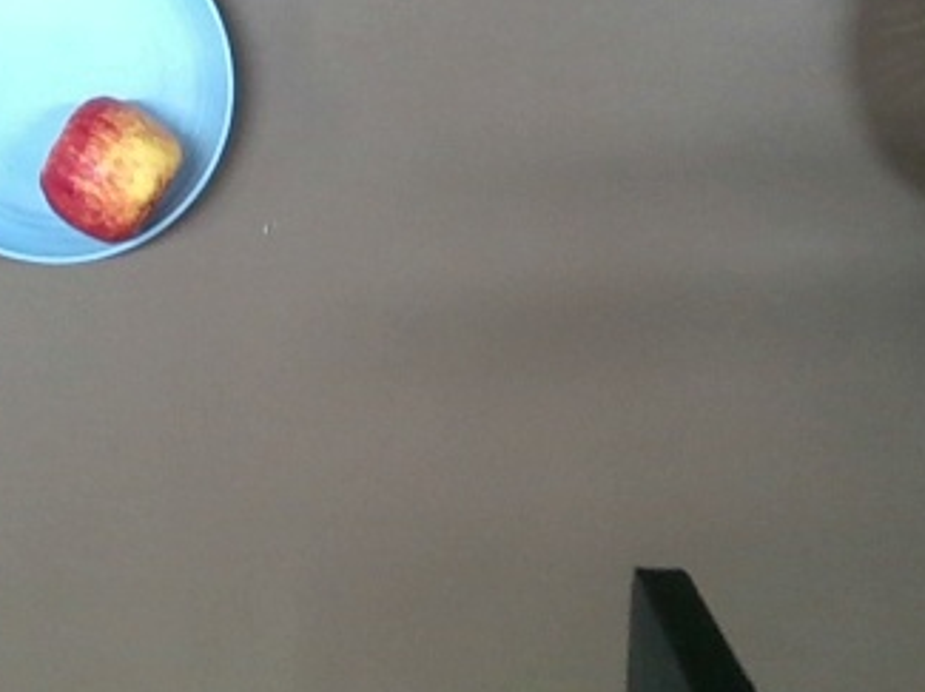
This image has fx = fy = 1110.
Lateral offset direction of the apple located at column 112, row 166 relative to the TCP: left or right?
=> Left.
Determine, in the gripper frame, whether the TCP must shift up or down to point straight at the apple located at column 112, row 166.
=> Up.
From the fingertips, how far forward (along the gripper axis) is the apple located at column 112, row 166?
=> 39.9 centimetres.
